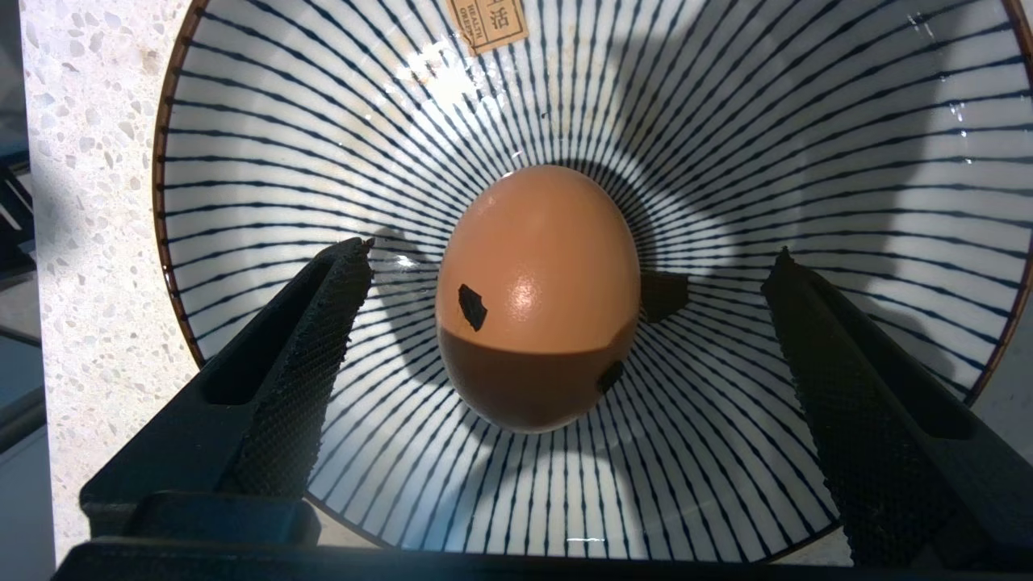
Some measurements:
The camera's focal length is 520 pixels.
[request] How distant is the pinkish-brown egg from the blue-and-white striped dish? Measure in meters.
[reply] around 0.064m
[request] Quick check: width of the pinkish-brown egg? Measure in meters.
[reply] around 0.039m
